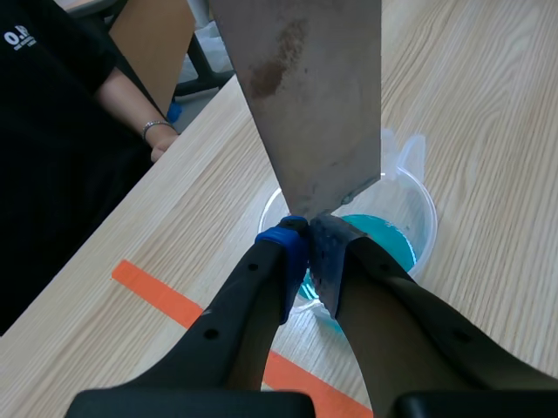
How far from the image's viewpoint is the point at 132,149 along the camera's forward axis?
1.938ft

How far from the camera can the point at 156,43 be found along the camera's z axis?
1107 millimetres

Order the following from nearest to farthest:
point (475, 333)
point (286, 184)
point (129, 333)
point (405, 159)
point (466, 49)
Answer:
point (475, 333) < point (286, 184) < point (405, 159) < point (129, 333) < point (466, 49)

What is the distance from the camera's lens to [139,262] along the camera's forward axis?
0.324 metres

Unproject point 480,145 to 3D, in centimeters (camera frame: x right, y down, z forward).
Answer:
(16.9, -6.0, 28.9)

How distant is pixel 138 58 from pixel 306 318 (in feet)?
3.447

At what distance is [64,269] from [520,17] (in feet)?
1.811

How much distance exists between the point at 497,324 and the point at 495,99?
213mm

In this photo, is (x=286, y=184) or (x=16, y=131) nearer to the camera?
(x=286, y=184)

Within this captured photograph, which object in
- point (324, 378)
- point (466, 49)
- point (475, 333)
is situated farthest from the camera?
point (466, 49)

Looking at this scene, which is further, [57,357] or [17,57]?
[17,57]

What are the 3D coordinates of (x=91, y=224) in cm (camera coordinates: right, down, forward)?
(-28.7, 1.2, 51.3)

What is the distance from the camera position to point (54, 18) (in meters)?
0.545

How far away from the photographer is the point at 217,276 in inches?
11.39

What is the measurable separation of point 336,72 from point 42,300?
363 mm

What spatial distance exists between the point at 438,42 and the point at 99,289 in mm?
442

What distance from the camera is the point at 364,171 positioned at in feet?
0.445

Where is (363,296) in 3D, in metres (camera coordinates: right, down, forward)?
(0.022, 0.021, 0.091)

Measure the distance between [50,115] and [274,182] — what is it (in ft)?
1.224

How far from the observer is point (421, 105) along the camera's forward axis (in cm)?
33.5

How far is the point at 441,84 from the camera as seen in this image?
34.5cm

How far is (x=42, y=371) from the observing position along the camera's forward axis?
0.285 m

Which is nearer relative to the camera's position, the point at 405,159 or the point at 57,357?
the point at 405,159
